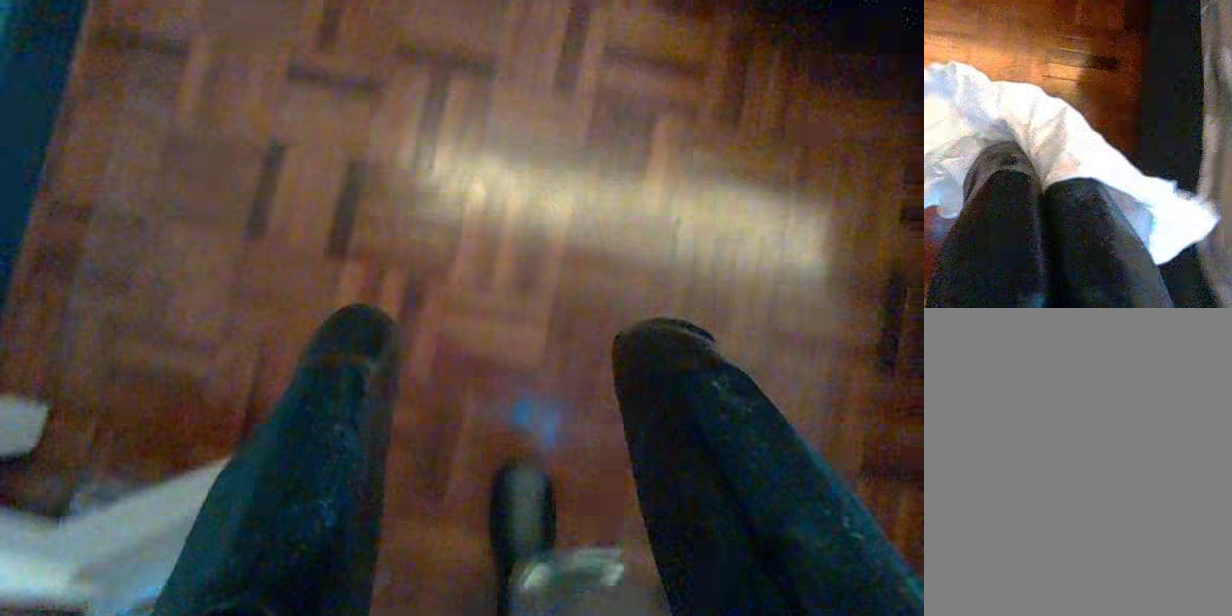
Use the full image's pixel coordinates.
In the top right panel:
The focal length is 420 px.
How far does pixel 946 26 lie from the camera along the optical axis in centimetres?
67.1

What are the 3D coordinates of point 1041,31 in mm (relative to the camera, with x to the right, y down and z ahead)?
(-64, -212, 710)

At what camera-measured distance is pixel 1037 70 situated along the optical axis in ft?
2.311

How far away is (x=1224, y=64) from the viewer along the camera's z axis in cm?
43.8

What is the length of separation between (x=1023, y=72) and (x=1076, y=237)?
661 mm

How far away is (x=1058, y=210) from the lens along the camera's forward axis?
0.067 metres

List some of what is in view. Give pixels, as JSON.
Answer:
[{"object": "crumpled tissue", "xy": [959, 131]}]

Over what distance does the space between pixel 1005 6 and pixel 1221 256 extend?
20.25 inches

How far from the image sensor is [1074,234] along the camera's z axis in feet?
0.205

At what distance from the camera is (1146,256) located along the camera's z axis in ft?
0.213

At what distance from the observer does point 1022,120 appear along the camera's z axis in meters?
0.099

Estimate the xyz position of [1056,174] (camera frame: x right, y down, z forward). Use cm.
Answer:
(-0.4, 0.4, 8.2)

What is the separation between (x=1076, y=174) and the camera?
0.081 m
